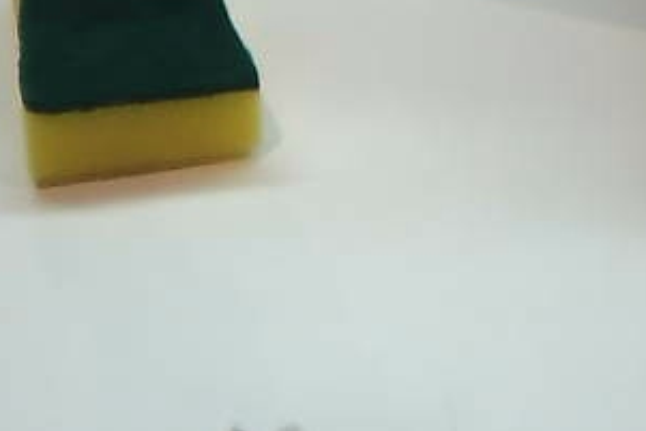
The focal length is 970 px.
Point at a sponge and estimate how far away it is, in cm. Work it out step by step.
Pixel: (138, 82)
Opposite edges: (21, 58), (234, 34)
Apparent size = sqrt((234 - 21)**2 + (58 - 34)**2) = 214 px
True size ~ 6.6 cm
Distance = focal length * true size / apparent size = 970 * 6.6 / 214 = 29.9 cm
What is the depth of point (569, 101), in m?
0.354
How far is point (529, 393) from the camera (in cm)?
25.3
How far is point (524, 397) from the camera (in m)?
0.252
